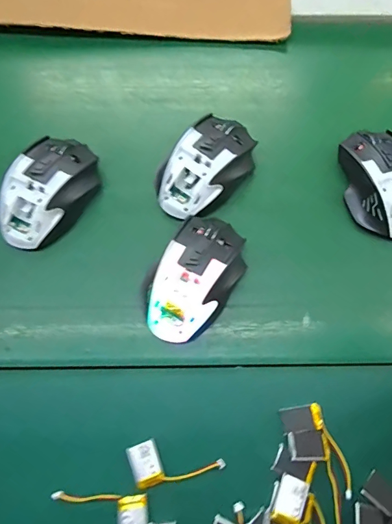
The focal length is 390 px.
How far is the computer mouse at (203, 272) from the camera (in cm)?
35.0
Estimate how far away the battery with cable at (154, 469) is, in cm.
31.3
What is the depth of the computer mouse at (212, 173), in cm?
38.9
